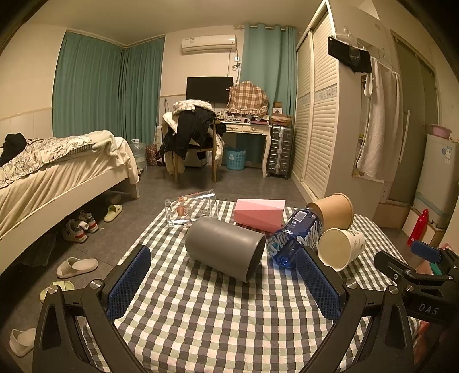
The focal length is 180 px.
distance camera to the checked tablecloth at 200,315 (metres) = 0.171
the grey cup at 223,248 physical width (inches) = 2.6
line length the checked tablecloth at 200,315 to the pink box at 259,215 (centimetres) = 21.0
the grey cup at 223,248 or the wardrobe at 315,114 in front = grey cup
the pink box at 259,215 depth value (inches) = 12.9
